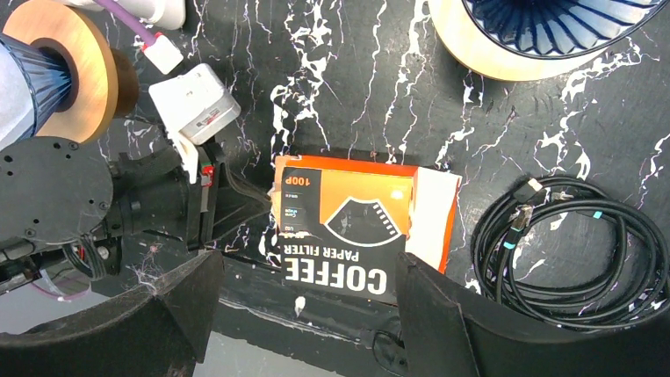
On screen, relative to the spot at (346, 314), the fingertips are higher.
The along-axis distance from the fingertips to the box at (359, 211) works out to 6.3 in.
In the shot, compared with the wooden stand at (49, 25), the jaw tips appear lower.
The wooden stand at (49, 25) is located 12.8 in from the end effector's fingertips.
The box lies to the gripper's right.
